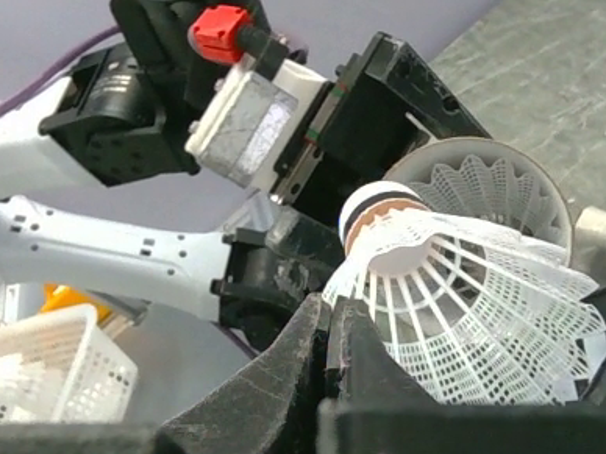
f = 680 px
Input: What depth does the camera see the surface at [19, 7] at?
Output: It's roughly 71.2 cm from the lens.
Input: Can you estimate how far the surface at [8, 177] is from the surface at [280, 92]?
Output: About 27.3 cm apart.
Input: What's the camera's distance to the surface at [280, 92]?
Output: It's 26.4 cm away.
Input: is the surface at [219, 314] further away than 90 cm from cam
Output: No.
